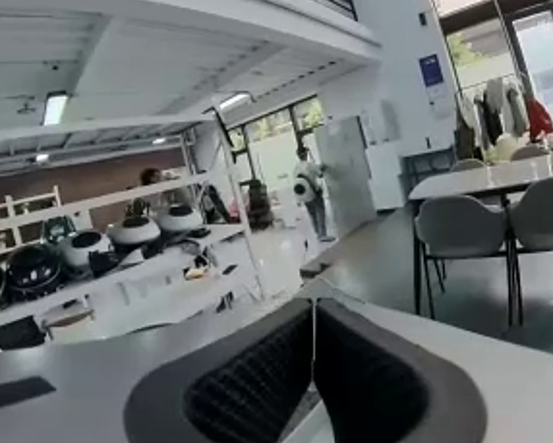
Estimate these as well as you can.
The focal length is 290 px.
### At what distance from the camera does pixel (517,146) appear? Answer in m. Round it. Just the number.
2.98

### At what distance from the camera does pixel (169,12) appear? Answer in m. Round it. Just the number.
1.80

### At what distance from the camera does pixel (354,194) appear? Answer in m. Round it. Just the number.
4.57

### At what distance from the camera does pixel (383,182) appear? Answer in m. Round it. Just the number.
4.30

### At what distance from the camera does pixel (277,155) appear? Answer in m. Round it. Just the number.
6.06

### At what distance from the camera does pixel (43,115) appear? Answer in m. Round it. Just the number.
2.87

